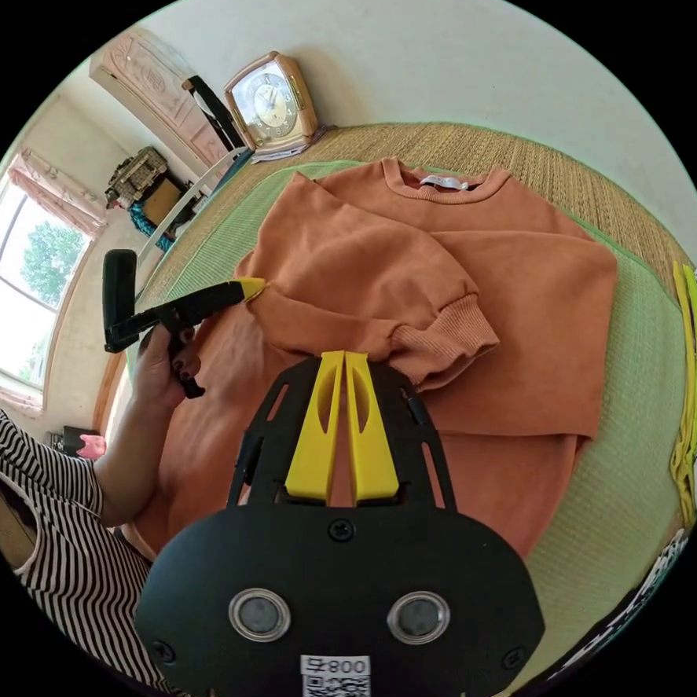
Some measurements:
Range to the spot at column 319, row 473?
6.1 centimetres
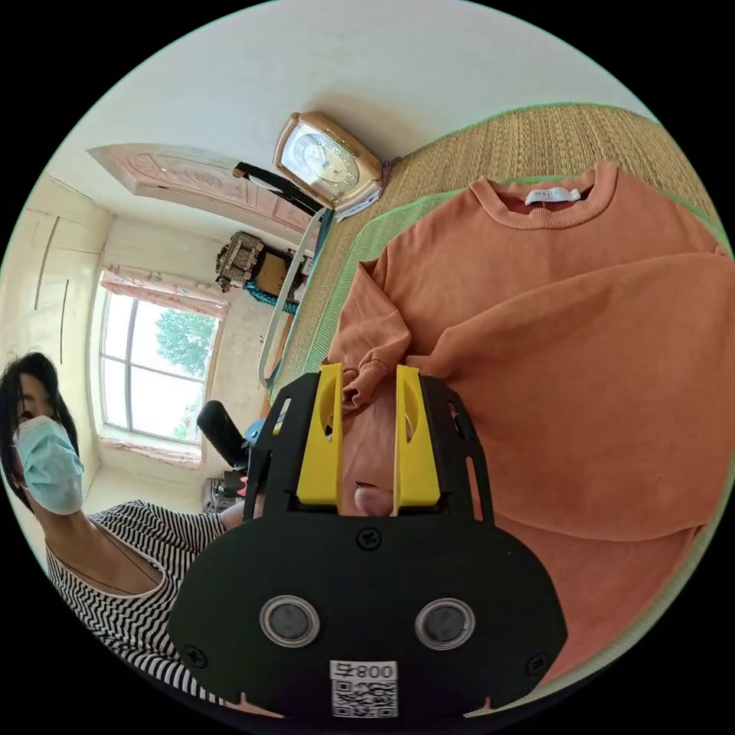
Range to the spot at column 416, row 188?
37.9 centimetres
